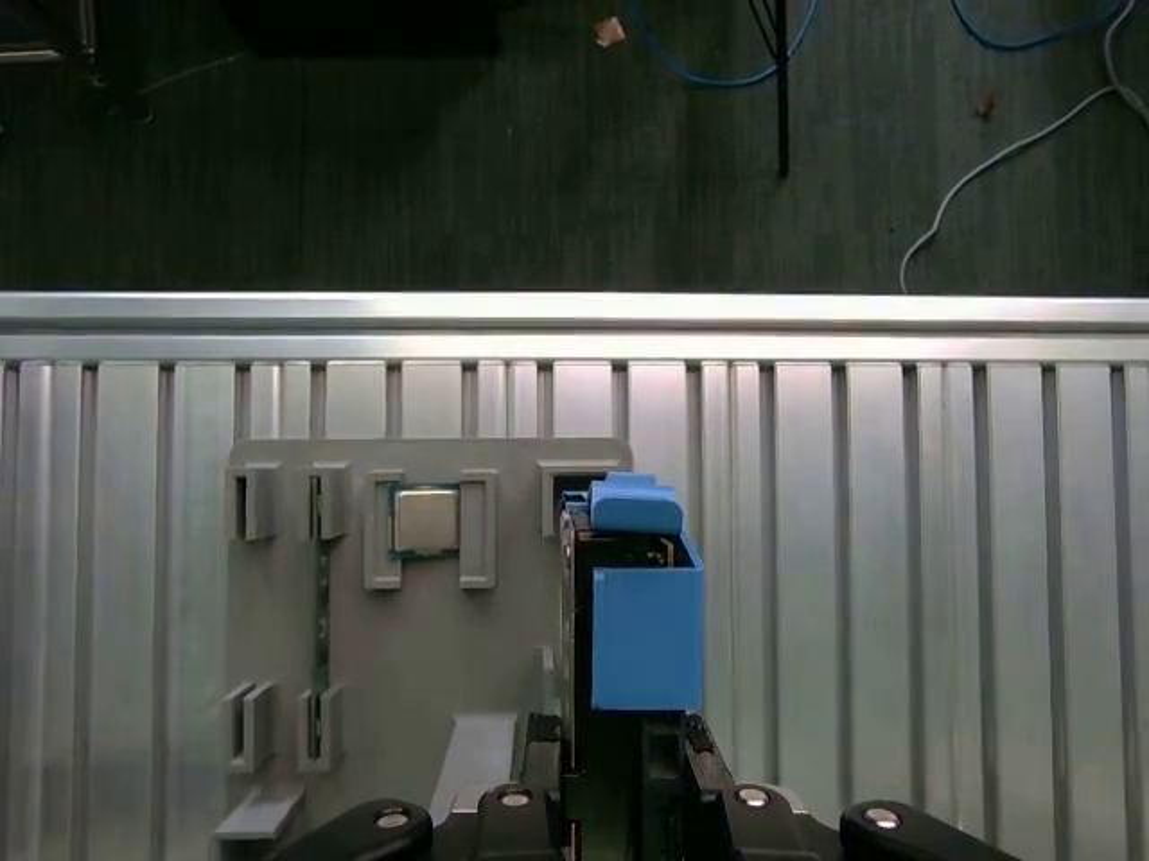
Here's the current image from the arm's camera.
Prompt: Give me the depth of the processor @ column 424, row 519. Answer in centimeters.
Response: Estimated at 35.3 cm.

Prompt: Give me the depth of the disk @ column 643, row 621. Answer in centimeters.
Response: Estimated at 12.1 cm.

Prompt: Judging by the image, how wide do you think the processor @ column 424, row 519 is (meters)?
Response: Somewhere near 0.032 m.

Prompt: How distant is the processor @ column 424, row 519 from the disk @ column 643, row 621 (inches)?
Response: roughly 9.8 in

